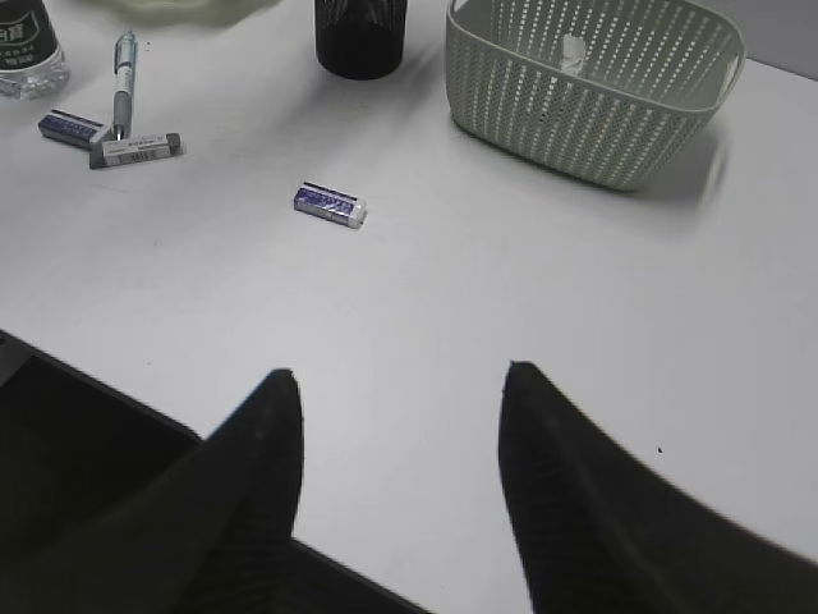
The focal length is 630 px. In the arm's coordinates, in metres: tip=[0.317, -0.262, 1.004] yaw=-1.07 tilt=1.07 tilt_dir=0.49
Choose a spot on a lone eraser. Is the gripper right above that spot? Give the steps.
Lone eraser: pixel (330, 204)
Going straight down, the gripper lands: below the picture
Offset right in the picture: about -0.040 m
Offset up in the picture: about 0.254 m
Picture right, in the arm's axes = (cos(yaw), sin(yaw)) = (cos(-1.07), sin(-1.07)) = (0.480, -0.877)
Picture up, in the arm's axes = (-sin(yaw), cos(yaw)) = (0.877, 0.480)
Move = offset right * picture right + offset up * picture up = -0.040 * (0.480, -0.877) + 0.254 * (0.877, 0.480) = (0.204, 0.157) m
New position = tip + move = (0.317, -0.262) + (0.204, 0.157) = (0.521, -0.105) m
Distance to move = sqrt(0.204^2 + 0.157^2) = 0.257 m
Lined up (within 0.02 m)? 0.257 >= 0.02, so no
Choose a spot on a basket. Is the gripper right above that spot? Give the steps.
Basket: pixel (588, 90)
Going straight down, the gripper lands: below the picture
Offset right in the picture: about 0.130 m
Offset up in the picture: about 0.295 m
Picture right, in the arm's axes = (cos(yaw), sin(yaw)) = (cos(-1.07), sin(-1.07)) = (0.480, -0.877)
Picture up, in the arm's axes = (-sin(yaw), cos(yaw)) = (0.877, 0.480)
Move = offset right * picture right + offset up * picture up = 0.130 * (0.480, -0.877) + 0.295 * (0.877, 0.480) = (0.321, 0.028) m
New position = tip + move = (0.317, -0.262) + (0.321, 0.028) = (0.638, -0.234) m
Distance to move = sqrt(0.321^2 + 0.028^2) = 0.322 m
Lined up (within 0.02 m)? 0.322 >= 0.02, so no
